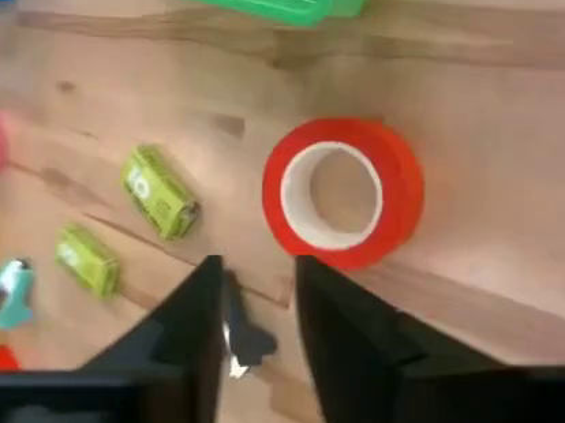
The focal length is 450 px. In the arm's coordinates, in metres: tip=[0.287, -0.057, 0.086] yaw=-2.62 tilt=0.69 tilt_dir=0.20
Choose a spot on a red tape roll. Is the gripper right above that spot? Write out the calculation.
Red tape roll: pixel (345, 193)
Spot straight below the gripper: (382, 229)
Offset right in the picture ≈ -0.023 m
Offset up in the picture ≈ 0.010 m
Picture right, in the arm's axes = (cos(yaw), sin(yaw)) = (cos(-2.62), sin(-2.62)) = (-0.867, -0.498)
Picture up, in the arm's axes = (-sin(yaw), cos(yaw)) = (0.498, -0.867)
Move = offset right × picture right + offset up × picture up = -0.023 × (-0.867, -0.498) + 0.010 × (0.498, -0.867) = (0.025, 0.003) m
New position = tip + move = (0.287, -0.057) + (0.025, 0.003) = (0.312, -0.054) m
Distance to move = √(0.025² + 0.003²) = 0.025 m
Lined up (within 0.02 m)? 0.025 ≥ 0.02, so no
